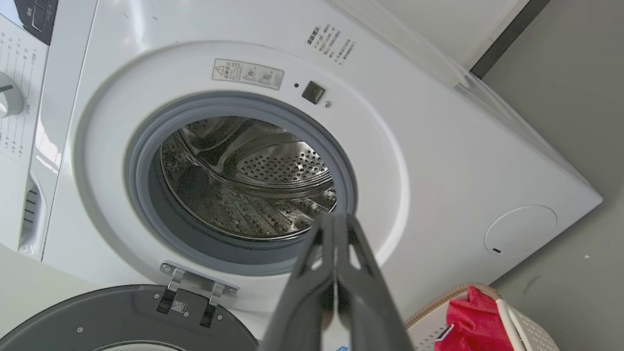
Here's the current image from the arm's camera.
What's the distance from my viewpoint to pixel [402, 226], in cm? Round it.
55cm, roughly.

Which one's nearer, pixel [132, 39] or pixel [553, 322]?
Pixel [132, 39], by the look of it.

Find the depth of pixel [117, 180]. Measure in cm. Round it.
Roughly 54cm from the viewpoint.

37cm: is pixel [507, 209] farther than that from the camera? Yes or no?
yes

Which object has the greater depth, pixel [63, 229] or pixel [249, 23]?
Looks like pixel [63, 229].

